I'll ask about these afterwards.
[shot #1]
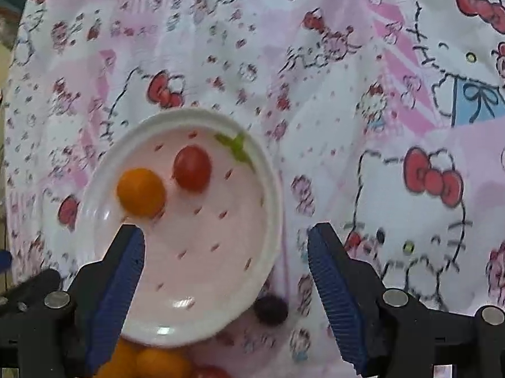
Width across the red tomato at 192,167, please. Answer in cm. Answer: 3.2 centimetres
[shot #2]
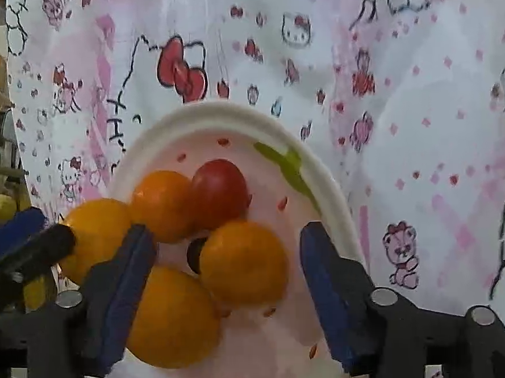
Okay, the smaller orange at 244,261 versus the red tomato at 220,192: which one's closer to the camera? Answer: the smaller orange
